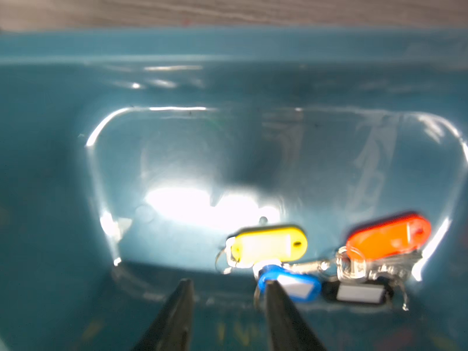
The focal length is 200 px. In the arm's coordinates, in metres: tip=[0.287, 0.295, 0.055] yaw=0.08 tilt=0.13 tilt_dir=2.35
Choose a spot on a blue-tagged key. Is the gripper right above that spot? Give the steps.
Blue-tagged key: at (293, 282)
Where the gripper would land: (241, 235)
Error right in the image ≈ 0.037 m
Error up in the image ≈ -0.035 m
Image right, in the arm's axes = (cos(yaw), sin(yaw)) = (cos(0.08), sin(0.08)) = (0.997, 0.080)
Image up, in the arm's axes = (-sin(yaw), cos(yaw)) = (-0.080, 0.997)
Move = error right × image right + error up × image up = 0.037 × (0.997, 0.080) + (-0.035) × (-0.080, 0.997) = (0.040, -0.032) m
New position = tip + move = (0.287, 0.295) + (0.040, -0.032) = (0.327, 0.263) m
Length of the move = √(0.040² + (-0.032)²) = 0.051 m
Lined up (within 0.02 m)? 0.051 ≥ 0.02, so no
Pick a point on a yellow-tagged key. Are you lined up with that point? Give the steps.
Yellow-tagged key: at (269, 242)
Where the gripper would land: (241, 235)
Error right in the image ≈ 0.019 m
Error up in the image ≈ -0.005 m
Image right, in the arm's axes = (cos(yaw), sin(yaw)) = (cos(0.08), sin(0.08)) = (0.997, 0.080)
Image up, in the arm's axes = (-sin(yaw), cos(yaw)) = (-0.080, 0.997)
Move = error right × image right + error up × image up = 0.019 × (0.997, 0.080) + (-0.005) × (-0.080, 0.997) = (0.019, -0.003) m
New position = tip + move = (0.287, 0.295) + (0.019, -0.003) = (0.306, 0.292) m
Length of the move = √(0.019² + (-0.003)²) = 0.019 m
Lined up (within 0.02 m)? 0.019 < 0.02, so yes
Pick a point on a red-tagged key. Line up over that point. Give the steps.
Red-tagged key: at (387, 237)
Where the gripper would land: (241, 235)
Error right in the image ≈ 0.093 m
Error up in the image ≈ 0.004 m
Image right, in the arm's axes = (cos(yaw), sin(yaw)) = (cos(0.08), sin(0.08)) = (0.997, 0.080)
Image up, in the arm's axes = (-sin(yaw), cos(yaw)) = (-0.080, 0.997)
Move = error right × image right + error up × image up = 0.093 × (0.997, 0.080) + 0.004 × (-0.080, 0.997) = (0.092, 0.011) m
New position = tip + move = (0.287, 0.295) + (0.092, 0.011) = (0.379, 0.306) m
Length of the move = √(0.092² + 0.011²) = 0.093 m
Already lined up (within 0.02 m)? 0.093 ≥ 0.02, so no
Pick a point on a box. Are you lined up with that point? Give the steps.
Box: at (235, 91)
Where the gripper would land: (241, 235)
Error right in the image ≈ -0.003 m
Error up in the image ≈ 0.083 m
Image right, in the arm's axes = (cos(yaw), sin(yaw)) = (cos(0.08), sin(0.08)) = (0.997, 0.080)
Image up, in the arm's axes = (-sin(yaw), cos(yaw)) = (-0.080, 0.997)
Move = error right × image right + error up × image up = -0.003 × (0.997, 0.080) + 0.083 × (-0.080, 0.997) = (-0.010, 0.083) m
New position = tip + move = (0.287, 0.295) + (-0.010, 0.083) = (0.277, 0.378) m
Length of the move = √((-0.010)² + 0.083²) = 0.084 m
Lined up (within 0.02 m)? 0.084 ≥ 0.02, so no
